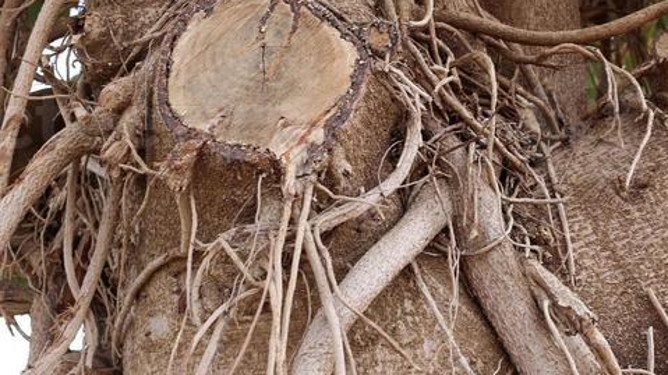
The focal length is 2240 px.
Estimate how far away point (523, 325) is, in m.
1.600
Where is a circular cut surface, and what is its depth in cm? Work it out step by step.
Position in the image: (262, 74)
Edges: (169, 70), (360, 78)
Size in the image = sqrt((360 - 169)^2 + (78 - 70)^2) = 191 px
Real size ≈ 13.3 cm
Depth = focal length * real size / size in the image = 2240 * 13.3 / 191 = 156.0 cm
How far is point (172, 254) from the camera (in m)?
1.593
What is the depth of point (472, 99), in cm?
174.8
